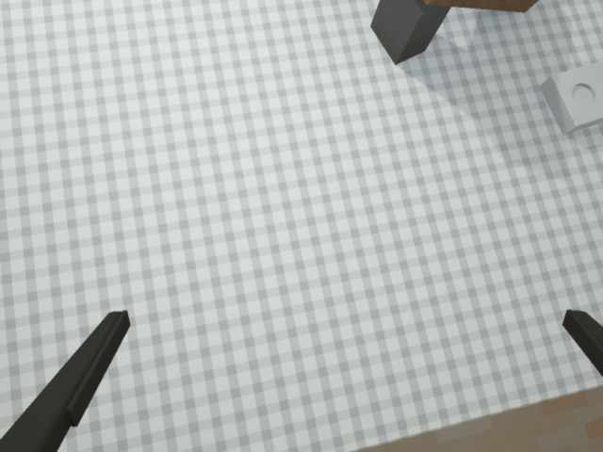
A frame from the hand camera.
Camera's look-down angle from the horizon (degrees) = 76 degrees
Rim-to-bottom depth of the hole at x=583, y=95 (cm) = 0.4 cm
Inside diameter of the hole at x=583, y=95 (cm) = 2.3 cm
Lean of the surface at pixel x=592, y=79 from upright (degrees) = 90 degrees
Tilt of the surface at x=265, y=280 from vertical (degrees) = 90 degrees
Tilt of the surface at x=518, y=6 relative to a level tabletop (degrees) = 90 degrees
